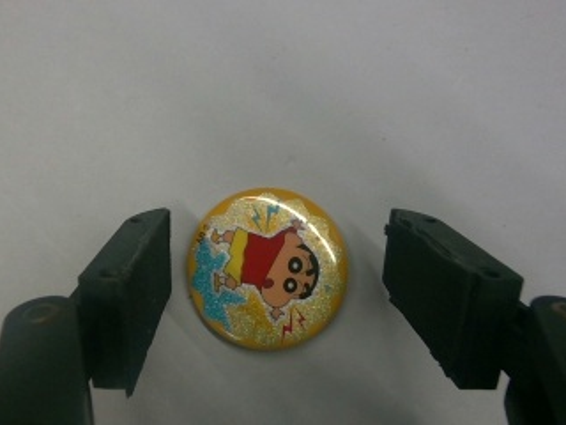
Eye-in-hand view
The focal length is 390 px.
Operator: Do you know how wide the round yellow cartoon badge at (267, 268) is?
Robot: The true width of the round yellow cartoon badge at (267, 268) is 4.3 cm.
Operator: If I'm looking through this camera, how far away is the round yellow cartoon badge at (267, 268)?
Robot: The z-distance from the camera to the round yellow cartoon badge at (267, 268) is 10.3 cm.
